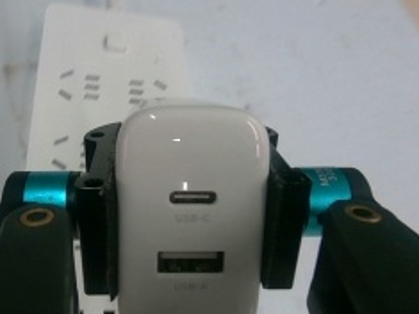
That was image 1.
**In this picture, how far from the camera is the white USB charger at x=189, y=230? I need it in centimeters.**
8.9 cm

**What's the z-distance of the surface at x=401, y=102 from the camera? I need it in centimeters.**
33.7 cm

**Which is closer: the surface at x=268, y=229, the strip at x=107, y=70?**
The surface at x=268, y=229

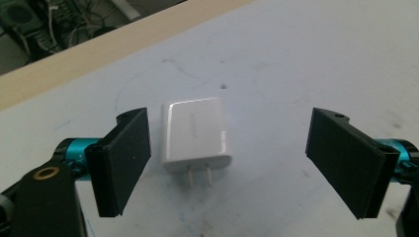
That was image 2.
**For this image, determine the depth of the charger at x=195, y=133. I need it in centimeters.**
14.7 cm

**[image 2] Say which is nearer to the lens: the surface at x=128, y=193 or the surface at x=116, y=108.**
The surface at x=128, y=193

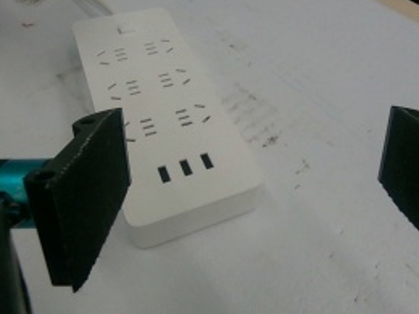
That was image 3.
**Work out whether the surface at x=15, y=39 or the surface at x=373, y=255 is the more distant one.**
The surface at x=15, y=39

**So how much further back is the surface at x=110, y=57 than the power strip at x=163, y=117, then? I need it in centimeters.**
4.0 cm

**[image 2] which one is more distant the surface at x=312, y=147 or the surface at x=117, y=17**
The surface at x=117, y=17

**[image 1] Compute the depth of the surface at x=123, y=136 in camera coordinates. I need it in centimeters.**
8.6 cm

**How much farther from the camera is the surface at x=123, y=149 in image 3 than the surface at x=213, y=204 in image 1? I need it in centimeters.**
3.0 cm

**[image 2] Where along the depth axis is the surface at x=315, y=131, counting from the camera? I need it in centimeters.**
9.7 cm

